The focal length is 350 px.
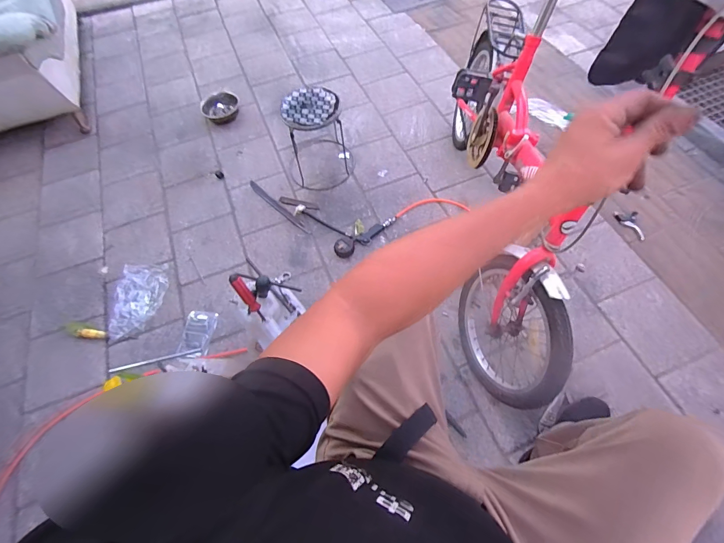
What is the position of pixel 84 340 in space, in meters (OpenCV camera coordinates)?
(-0.903, 0.224, 1.128)

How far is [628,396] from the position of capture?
975 mm

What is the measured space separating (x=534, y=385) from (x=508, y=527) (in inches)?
15.77

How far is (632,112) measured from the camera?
12.88 inches

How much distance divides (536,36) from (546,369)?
859mm

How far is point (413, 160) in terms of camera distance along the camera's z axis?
1.447 meters

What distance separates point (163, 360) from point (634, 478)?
875mm

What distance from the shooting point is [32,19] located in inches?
55.19

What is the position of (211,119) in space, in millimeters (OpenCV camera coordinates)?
(-698, -706, 1614)

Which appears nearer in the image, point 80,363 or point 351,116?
point 80,363

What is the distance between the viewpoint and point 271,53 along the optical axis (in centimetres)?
183.2

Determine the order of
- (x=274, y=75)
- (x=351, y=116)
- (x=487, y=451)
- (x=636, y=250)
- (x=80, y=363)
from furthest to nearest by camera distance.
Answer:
(x=274, y=75) > (x=351, y=116) > (x=636, y=250) > (x=80, y=363) > (x=487, y=451)

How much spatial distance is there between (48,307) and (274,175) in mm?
917

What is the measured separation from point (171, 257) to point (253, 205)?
0.355 metres

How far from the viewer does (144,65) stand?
1906mm

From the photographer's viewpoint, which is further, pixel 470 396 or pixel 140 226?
pixel 140 226

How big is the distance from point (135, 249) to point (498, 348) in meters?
1.325

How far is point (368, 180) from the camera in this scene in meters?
1.409

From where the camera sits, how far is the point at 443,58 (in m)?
1.742

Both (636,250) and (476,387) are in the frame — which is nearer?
(476,387)

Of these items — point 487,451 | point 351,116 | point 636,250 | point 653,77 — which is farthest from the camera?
point 351,116

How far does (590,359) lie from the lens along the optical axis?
1019 mm

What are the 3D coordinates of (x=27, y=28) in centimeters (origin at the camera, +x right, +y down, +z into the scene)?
(-130.9, -95.1, 136.0)
